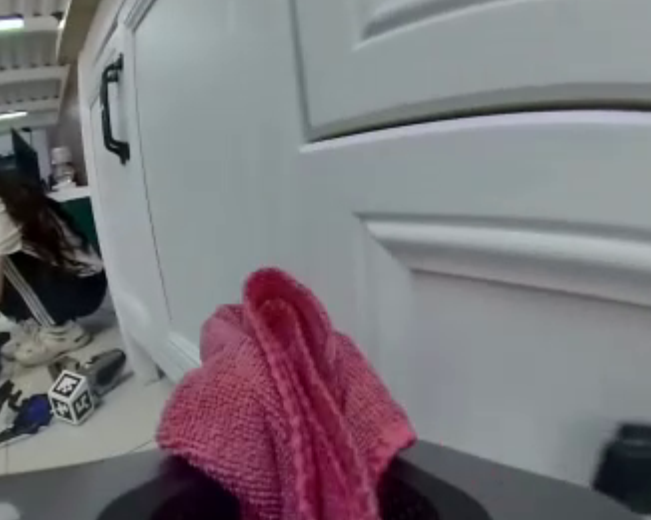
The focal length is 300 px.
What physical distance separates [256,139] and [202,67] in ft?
0.26

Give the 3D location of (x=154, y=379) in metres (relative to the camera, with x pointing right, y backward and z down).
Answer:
(-0.408, -0.625, 0.280)

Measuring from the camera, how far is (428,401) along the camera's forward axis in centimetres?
12.2

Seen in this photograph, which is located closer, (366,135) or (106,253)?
(366,135)

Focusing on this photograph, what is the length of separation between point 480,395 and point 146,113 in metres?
0.34

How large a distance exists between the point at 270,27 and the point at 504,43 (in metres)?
0.11

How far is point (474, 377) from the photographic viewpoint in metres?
0.11

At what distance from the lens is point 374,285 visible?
0.419ft

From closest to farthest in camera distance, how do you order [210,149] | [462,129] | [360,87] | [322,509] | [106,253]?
[322,509], [462,129], [360,87], [210,149], [106,253]

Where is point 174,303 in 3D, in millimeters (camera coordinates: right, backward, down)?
(-158, -293, 44)

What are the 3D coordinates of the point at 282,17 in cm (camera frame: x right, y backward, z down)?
(-1.9, -12.5, -11.8)

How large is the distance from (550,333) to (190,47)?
0.26m

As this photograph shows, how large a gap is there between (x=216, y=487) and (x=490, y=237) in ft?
0.36

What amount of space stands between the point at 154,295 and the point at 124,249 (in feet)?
0.41

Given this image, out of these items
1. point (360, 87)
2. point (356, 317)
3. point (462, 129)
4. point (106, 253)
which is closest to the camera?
point (462, 129)

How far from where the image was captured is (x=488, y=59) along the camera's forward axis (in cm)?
7.9

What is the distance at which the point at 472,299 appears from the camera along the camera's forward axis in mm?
101

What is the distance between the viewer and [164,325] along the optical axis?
333 millimetres

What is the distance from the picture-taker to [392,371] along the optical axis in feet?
0.43

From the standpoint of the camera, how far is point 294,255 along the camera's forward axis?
0.16m

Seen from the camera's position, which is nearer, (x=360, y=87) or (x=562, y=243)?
(x=562, y=243)

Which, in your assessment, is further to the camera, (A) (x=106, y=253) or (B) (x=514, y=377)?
(A) (x=106, y=253)

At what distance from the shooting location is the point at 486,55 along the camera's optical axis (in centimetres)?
7.9
